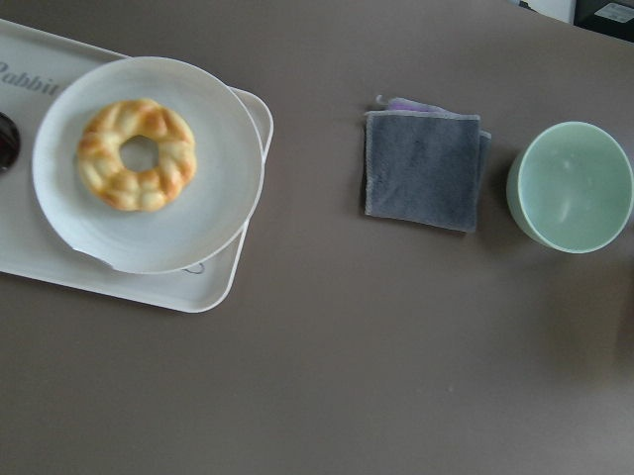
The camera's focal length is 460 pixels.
Prompt: Can you tell how far the point at (524, 351) is from the camera in m? Roughly is fine.
Response: 0.51 m

Prompt: Can you tell how far the point at (358, 46) is from the camera in m? Roughly is fine.
Response: 0.49 m

Prompt: Can you tell how far the point at (599, 97) is from the camera in m? Roughly is fine.
Response: 0.53 m

Prompt: Can you tell how far the point at (95, 90) is from the camera in m? Roughly is fine.
Response: 0.42 m

Prompt: Can you tell how far the point at (399, 363) is from the camera in m? Roughly is fine.
Response: 0.48 m

Prompt: Can you tell how far the point at (346, 390) is from the camera in m? Roughly is fine.
Response: 0.47 m

Prompt: Find out if the point at (21, 443) is farther than 0.2 m from the camera
Answer yes or no.
Response: Yes

Prompt: If you measured straight from the point at (21, 443) to the point at (399, 363) with a ruler, what would you get in m? Roughly is fine.
Response: 0.37 m

